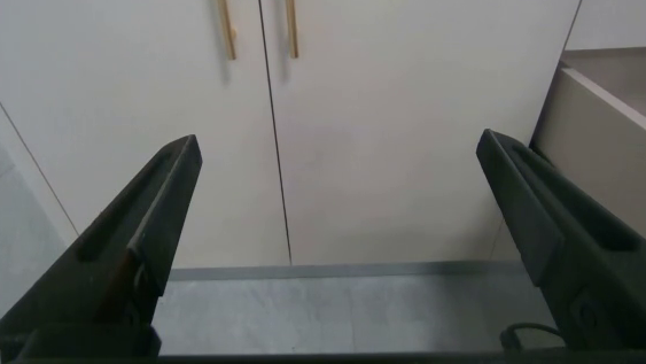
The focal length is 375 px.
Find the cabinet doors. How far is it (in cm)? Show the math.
Position in the image: (406, 100)
Edge pixels: (274, 107), (541, 107)
Apparent size = 541 − 274 = 267 px
Actual size ≈ 39.8 cm
Depth = focal length × actual size / apparent size = 375 × 39.8 / 267 = 55.9 cm
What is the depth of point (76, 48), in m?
0.480
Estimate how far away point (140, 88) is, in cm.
51.7
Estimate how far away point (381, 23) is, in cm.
47.2
